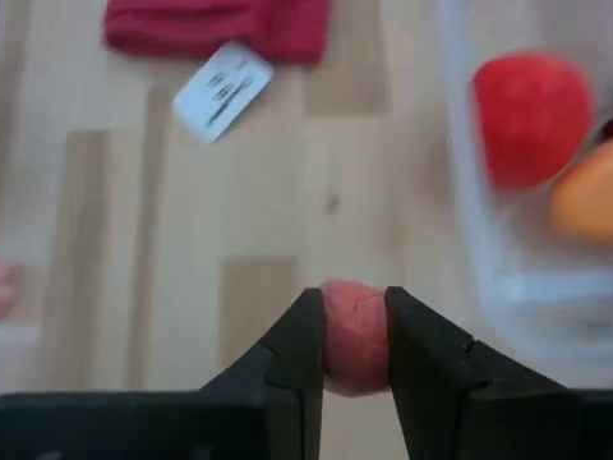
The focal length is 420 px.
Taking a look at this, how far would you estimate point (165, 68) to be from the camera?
0.774 feet

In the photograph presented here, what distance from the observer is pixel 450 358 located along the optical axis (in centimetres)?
6.8

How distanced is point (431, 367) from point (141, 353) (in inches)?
6.35

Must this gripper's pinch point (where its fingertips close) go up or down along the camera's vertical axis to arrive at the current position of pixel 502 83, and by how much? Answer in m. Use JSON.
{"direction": "up", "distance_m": 0.076}

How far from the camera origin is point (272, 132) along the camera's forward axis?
0.222 meters

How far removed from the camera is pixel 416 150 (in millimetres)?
215

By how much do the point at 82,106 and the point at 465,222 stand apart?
216mm

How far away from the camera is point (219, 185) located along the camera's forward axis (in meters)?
0.216

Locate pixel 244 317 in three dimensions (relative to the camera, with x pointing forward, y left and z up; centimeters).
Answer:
(19.7, 2.9, -4.2)

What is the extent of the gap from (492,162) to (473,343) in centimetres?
12.2

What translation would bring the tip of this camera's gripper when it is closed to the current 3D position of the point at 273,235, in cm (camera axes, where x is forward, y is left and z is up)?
(9.8, 2.8, 1.6)

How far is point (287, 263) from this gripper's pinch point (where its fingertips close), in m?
0.097

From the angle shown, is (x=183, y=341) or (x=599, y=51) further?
(x=599, y=51)

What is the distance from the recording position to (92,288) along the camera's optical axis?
0.672 ft

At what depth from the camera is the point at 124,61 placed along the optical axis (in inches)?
9.42

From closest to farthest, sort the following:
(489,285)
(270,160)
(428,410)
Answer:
(428,410) → (489,285) → (270,160)

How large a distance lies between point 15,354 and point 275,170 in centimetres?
15.4

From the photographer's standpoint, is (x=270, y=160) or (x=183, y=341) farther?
(x=270, y=160)

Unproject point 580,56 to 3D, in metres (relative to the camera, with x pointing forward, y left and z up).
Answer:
(0.226, -0.152, 0.096)

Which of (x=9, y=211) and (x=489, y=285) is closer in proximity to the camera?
(x=489, y=285)

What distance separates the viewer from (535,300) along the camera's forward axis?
192mm

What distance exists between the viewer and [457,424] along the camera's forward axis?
0.065m

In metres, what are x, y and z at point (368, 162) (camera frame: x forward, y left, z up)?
(0.215, -0.032, 0.035)

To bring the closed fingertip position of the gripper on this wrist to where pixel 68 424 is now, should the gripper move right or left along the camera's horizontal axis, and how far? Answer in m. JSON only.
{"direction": "left", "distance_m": 0.033}

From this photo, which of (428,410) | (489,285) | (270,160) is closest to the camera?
(428,410)

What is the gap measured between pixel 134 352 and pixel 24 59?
7.27 inches

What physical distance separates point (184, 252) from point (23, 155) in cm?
10.9
